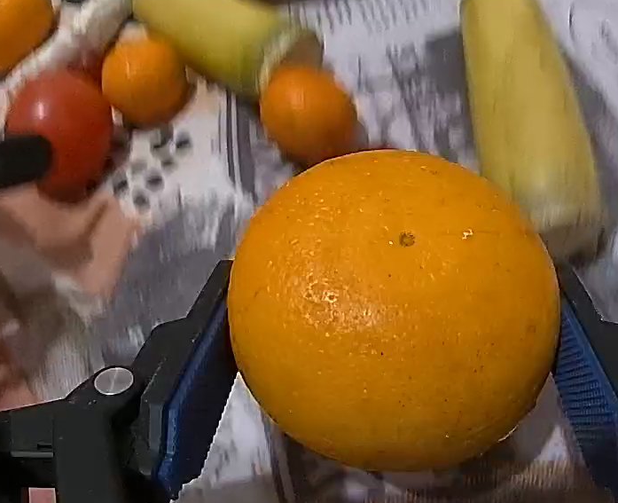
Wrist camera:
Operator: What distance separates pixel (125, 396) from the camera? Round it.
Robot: 8 cm.
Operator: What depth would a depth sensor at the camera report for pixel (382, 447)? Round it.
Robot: It's roughly 9 cm from the lens.
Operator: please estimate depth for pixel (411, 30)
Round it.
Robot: I'd estimate 21 cm.
